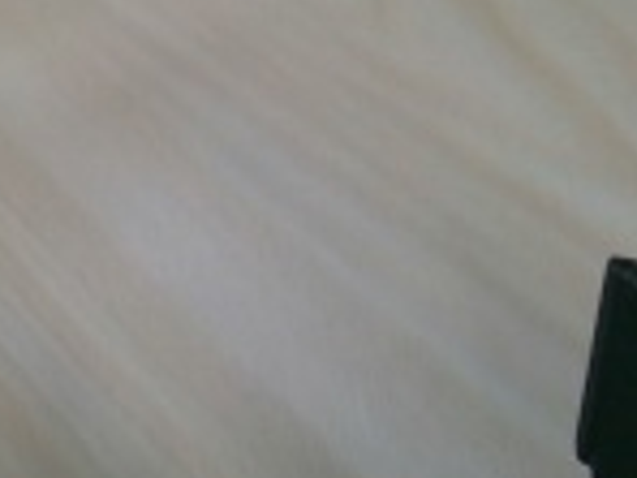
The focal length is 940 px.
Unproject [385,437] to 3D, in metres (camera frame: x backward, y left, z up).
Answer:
(-0.145, -0.009, -0.030)

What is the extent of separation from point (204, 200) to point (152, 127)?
19 millimetres

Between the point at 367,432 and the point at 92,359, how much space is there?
0.044 meters

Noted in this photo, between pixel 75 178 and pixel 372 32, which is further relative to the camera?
pixel 372 32

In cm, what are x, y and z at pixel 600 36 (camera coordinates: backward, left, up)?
(-19.1, -5.2, 3.9)

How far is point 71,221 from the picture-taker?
0.158 metres

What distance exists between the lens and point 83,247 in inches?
6.14

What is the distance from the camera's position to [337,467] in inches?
5.60

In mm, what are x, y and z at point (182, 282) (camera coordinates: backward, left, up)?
(-155, 23, -7)

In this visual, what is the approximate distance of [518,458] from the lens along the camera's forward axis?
146 millimetres

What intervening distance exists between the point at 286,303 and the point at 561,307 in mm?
44

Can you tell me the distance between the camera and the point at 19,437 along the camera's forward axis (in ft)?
0.453

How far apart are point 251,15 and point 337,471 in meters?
0.092

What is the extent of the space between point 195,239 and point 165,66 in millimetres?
39

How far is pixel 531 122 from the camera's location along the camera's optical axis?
0.179m

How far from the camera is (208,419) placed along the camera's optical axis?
0.470 ft

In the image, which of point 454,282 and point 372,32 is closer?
point 454,282

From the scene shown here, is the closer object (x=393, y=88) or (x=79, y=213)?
(x=79, y=213)

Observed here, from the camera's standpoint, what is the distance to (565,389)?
153 millimetres

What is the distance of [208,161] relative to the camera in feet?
0.550

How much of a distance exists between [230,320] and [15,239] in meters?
0.040
